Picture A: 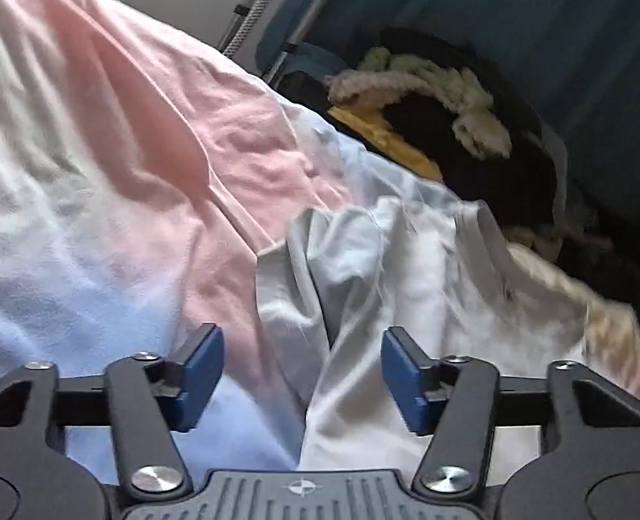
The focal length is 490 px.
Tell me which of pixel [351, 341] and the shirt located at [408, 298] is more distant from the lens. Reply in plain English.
It would be the shirt located at [408, 298].
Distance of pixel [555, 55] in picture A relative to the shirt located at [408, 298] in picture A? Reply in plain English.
Close to 1476 millimetres.
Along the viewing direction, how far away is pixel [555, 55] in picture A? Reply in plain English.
Around 1409 millimetres.
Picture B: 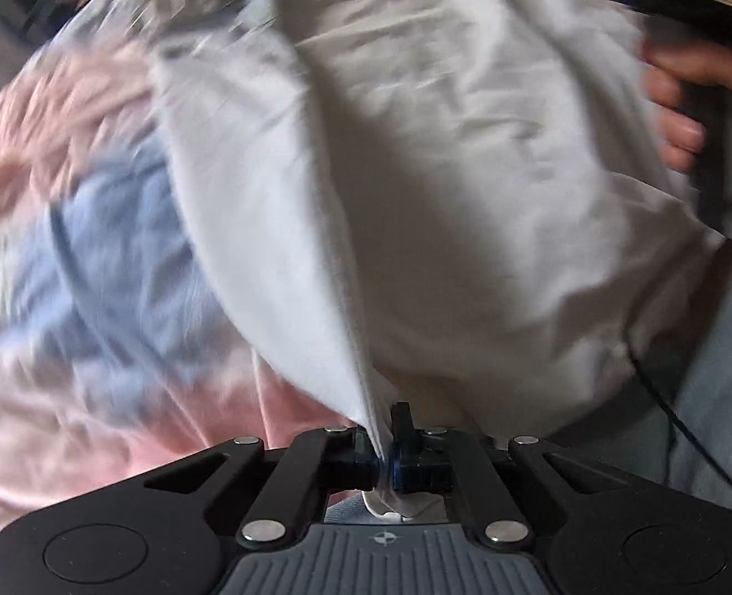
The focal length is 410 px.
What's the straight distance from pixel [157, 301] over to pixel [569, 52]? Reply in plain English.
I'd say 352 millimetres.
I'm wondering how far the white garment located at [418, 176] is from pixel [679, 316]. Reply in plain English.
My estimate is 212 millimetres.
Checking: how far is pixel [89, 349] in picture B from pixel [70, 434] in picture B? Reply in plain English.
I get 68 millimetres.
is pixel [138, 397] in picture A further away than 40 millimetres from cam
yes
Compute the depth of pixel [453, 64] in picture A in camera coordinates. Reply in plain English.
About 1359 millimetres from the camera.
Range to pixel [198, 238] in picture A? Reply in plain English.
Its depth is about 287 millimetres.
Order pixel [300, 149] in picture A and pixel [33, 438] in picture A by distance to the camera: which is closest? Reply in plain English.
Should be pixel [33, 438] in picture A.
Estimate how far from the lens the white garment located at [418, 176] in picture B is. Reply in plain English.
The white garment located at [418, 176] in picture B sits about 244 millimetres away.
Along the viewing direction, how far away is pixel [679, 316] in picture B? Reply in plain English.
Around 235 millimetres.
